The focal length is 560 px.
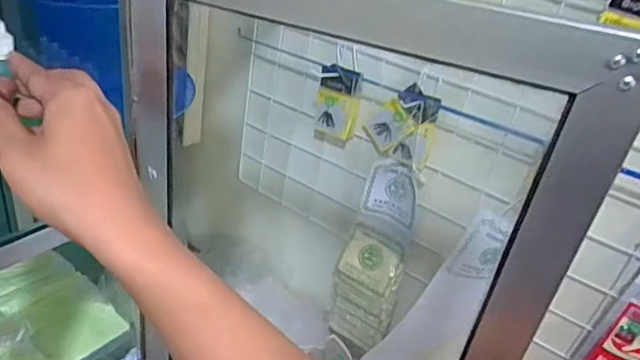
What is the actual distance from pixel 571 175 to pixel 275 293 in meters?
0.72

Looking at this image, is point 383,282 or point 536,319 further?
point 383,282

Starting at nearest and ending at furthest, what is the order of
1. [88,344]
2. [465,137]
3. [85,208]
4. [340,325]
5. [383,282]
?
[85,208]
[88,344]
[465,137]
[383,282]
[340,325]

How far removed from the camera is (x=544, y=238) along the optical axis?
1.016 feet

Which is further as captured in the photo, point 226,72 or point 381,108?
point 226,72

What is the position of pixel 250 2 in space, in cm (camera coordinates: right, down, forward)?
(-4.4, -10.9, 35.1)

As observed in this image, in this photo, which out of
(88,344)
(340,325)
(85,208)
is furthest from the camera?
(340,325)

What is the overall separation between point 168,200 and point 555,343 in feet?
1.89

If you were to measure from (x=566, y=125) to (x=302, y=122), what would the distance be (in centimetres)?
60.3

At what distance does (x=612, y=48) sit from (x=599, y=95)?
2.0 centimetres

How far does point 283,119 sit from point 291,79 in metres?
0.07

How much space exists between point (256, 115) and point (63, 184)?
62.4 centimetres

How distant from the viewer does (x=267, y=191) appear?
0.94 meters

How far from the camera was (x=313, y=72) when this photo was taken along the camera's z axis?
818 millimetres

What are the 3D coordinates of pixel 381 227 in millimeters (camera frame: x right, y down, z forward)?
(85, 69, 830)

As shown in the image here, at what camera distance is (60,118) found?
30.0cm

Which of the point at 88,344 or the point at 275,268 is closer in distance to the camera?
the point at 88,344

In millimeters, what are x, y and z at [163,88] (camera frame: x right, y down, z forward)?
(-108, -62, 376)

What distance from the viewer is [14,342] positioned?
53.2cm

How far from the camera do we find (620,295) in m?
0.69

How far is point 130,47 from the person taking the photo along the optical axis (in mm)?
374

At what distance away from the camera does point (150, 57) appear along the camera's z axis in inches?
14.57

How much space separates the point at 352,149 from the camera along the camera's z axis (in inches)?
32.29
